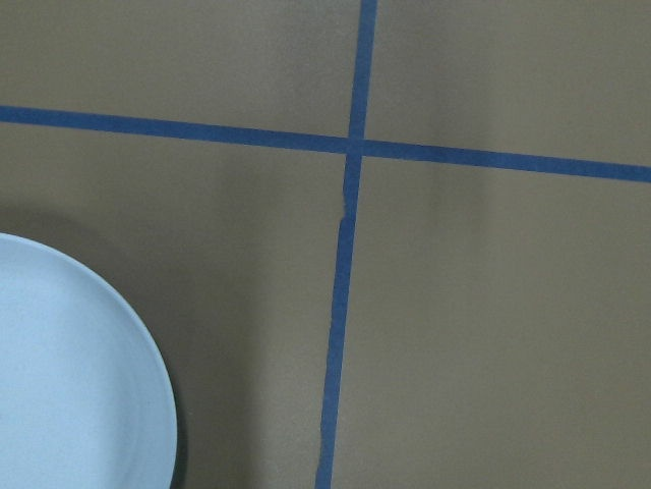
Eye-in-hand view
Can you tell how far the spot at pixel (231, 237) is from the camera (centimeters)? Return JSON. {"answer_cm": 29.5}
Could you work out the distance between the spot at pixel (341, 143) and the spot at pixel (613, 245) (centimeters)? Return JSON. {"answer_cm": 18.7}
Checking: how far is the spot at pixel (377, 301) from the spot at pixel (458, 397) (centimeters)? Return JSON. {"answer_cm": 8.2}
